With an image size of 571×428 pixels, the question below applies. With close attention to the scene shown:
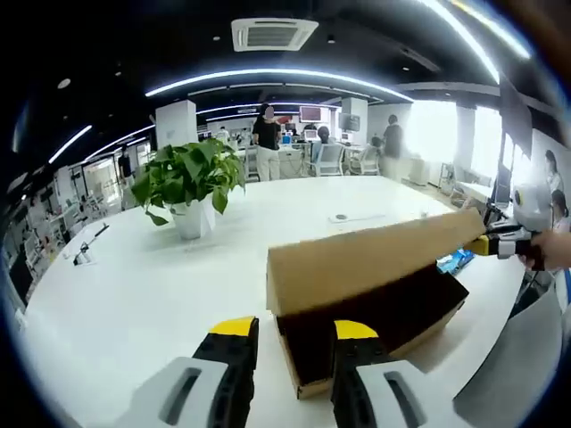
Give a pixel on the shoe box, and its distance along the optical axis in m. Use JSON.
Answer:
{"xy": [357, 267], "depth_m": 0.119}

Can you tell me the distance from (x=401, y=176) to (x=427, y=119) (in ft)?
6.936

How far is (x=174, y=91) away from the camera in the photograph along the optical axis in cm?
299.0

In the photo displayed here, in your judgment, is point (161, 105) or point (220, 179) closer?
point (220, 179)

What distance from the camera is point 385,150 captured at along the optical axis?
2864 millimetres

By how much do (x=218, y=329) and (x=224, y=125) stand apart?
6577mm

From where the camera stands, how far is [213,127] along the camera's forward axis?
507.1 cm

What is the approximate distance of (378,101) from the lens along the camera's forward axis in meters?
4.403

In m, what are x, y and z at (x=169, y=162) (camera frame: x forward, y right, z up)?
(0.378, -0.321, 0.178)

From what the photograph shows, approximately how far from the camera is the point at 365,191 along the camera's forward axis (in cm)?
89.7

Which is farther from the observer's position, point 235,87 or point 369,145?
point 235,87

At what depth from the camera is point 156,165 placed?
38.5 centimetres

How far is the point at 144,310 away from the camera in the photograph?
27.6cm

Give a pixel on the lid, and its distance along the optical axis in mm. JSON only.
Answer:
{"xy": [375, 259], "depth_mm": 128}

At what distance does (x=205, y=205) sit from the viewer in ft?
1.653

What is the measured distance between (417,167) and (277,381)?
4919 millimetres

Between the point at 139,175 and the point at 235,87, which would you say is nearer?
the point at 139,175

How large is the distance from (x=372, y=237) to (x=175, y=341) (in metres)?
0.336

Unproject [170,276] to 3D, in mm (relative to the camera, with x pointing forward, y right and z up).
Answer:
(376, -300, -108)
